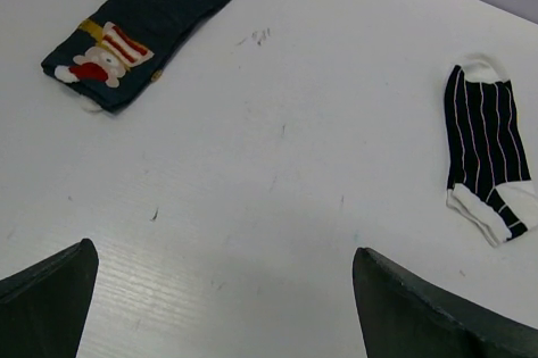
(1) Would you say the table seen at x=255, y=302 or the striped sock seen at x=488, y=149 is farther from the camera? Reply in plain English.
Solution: The striped sock, I'd say.
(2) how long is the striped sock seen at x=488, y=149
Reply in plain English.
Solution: Looks like 0.188 meters.
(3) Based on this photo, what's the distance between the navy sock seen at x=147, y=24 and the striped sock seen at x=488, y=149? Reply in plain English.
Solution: 0.355 meters
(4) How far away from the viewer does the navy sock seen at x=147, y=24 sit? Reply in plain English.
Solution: 0.417 meters from the camera.
